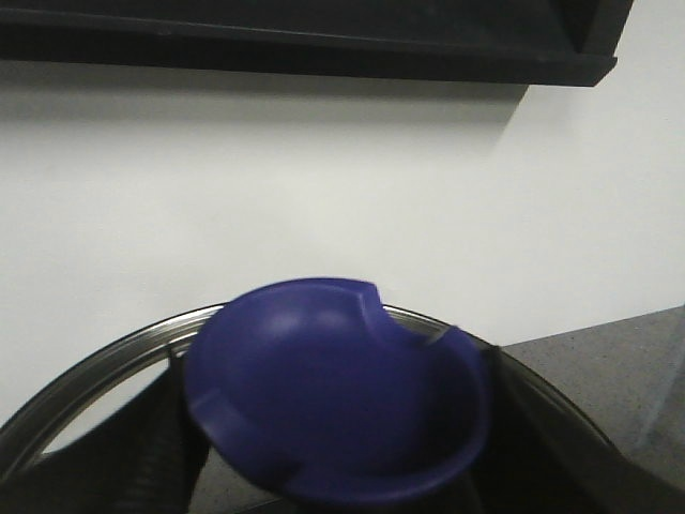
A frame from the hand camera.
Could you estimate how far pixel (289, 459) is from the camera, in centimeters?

8.7 cm

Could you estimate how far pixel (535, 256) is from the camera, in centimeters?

55.0 cm

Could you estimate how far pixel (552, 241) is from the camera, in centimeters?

55.2 cm

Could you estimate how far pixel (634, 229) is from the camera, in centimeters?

60.2 cm

